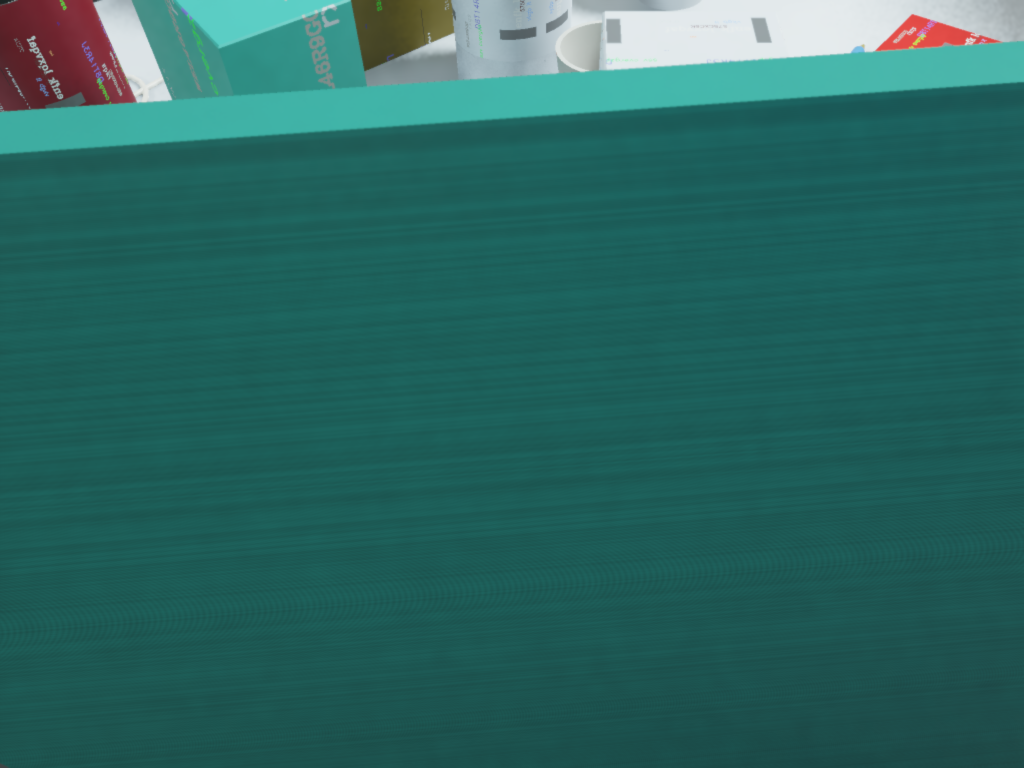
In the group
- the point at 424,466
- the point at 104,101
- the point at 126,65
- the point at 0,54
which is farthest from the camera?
the point at 126,65

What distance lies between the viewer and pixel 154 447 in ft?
1.077

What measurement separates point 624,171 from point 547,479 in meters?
0.169

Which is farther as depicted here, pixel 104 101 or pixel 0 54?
pixel 104 101

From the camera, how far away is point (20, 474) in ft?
1.103

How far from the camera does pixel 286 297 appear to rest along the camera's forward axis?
0.879 ft

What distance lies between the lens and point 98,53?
485 millimetres

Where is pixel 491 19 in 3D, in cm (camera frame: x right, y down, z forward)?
(-1.4, -25.3, 56.9)

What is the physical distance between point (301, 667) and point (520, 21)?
460mm

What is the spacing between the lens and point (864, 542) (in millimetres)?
445

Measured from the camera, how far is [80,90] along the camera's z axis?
482mm

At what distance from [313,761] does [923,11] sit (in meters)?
0.826

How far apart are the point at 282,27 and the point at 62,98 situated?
0.725ft

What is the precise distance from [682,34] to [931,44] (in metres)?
0.405

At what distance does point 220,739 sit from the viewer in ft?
2.103

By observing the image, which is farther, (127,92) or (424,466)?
(127,92)

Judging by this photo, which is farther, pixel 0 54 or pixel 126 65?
pixel 126 65

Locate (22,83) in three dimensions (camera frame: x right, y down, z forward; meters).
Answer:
(-0.276, -0.169, 0.462)

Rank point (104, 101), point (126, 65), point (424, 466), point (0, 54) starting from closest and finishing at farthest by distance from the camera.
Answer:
1. point (424, 466)
2. point (0, 54)
3. point (104, 101)
4. point (126, 65)

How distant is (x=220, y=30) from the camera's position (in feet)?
1.089

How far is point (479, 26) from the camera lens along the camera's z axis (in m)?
0.577

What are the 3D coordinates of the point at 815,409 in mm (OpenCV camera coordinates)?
(126, 11, 341)

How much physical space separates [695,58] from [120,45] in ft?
1.982
